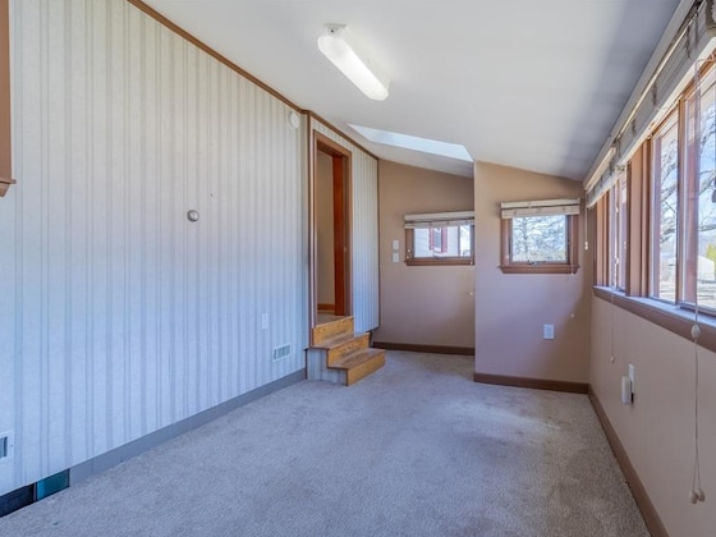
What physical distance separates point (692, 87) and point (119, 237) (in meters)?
2.66

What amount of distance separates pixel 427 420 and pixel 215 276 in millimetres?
1785

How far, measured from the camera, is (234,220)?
3050 millimetres

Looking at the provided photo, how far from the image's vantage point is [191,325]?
105 inches

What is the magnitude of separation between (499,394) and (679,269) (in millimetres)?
2099

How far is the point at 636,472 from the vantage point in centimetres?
185

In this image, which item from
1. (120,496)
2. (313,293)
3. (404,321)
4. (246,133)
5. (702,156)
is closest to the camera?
(702,156)

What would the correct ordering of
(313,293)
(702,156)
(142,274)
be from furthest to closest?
(313,293)
(142,274)
(702,156)

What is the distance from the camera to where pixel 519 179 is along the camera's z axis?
3.63m

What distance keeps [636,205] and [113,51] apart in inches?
113

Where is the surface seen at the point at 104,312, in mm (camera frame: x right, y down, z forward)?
(-1324, 230, 2146)

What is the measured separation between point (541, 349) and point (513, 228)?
1.10 m

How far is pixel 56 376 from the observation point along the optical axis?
1.94 m

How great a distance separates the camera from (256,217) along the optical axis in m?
3.27

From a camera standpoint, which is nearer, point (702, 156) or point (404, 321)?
point (702, 156)

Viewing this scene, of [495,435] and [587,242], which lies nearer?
[495,435]

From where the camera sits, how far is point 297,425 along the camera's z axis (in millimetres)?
2756

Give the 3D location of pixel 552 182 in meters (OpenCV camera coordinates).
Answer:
(1.69, -0.75, 3.52)

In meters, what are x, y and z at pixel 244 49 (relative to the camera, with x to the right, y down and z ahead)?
(-0.74, -1.44, 2.69)

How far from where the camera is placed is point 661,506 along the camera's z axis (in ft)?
4.92

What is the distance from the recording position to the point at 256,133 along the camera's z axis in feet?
10.7

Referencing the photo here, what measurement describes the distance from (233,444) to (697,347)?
231 cm

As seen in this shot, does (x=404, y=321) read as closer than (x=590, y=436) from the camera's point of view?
No
